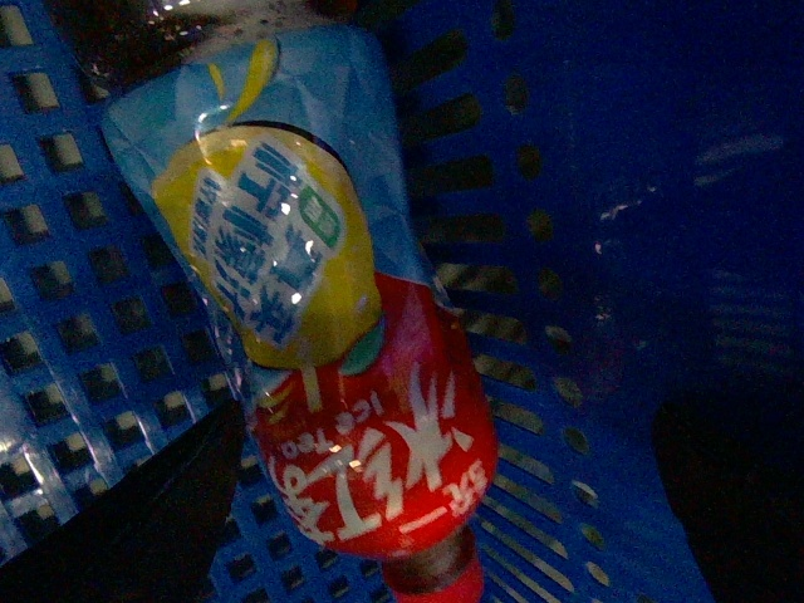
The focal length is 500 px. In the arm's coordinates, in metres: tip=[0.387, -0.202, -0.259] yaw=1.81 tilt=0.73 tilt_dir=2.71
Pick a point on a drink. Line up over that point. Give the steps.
Drink: at (363, 416)
Spot straight below the gripper: (410, 409)
Offset right in the picture ≈ -0.011 m
Offset up in the picture ≈ -0.002 m
Picture right, in the arm's axes = (cos(yaw), sin(yaw)) = (cos(1.81), sin(1.81)) = (-0.237, 0.972)
Picture up, in the arm's axes = (-sin(yaw), cos(yaw)) = (-0.972, -0.237)
Move = offset right · picture right + offset up · picture up = -0.011 · (-0.237, 0.972) + (-0.002) · (-0.972, -0.237) = (0.005, -0.010) m
Target = tip + move = (0.387, -0.202) + (0.005, -0.010) = (0.392, -0.212) m
Distance to move = √(0.005² + (-0.010)²) = 0.011 m
Lined up already (within 0.02 m)? 0.011 < 0.02, so yes
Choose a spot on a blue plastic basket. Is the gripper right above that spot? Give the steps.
Blue plastic basket: at (77, 251)
Spot straight below the gripper: (410, 409)
Offset right in the picture ≈ -0.067 m
Offset up in the picture ≈ 0.036 m
Picture right, in the arm's axes = (cos(yaw), sin(yaw)) = (cos(1.81), sin(1.81)) = (-0.237, 0.972)
Picture up, in the arm's axes = (-sin(yaw), cos(yaw)) = (-0.972, -0.237)
Move = offset right · picture right + offset up · picture up = -0.067 · (-0.237, 0.972) + 0.036 · (-0.972, -0.237) = (-0.019, -0.074) m
Target = tip + move = (0.387, -0.202) + (-0.019, -0.074) = (0.368, -0.276) m
Distance to move = √((-0.019)² + (-0.074)²) = 0.076 m
Lined up (within 0.02 m)? 0.076 ≥ 0.02, so no
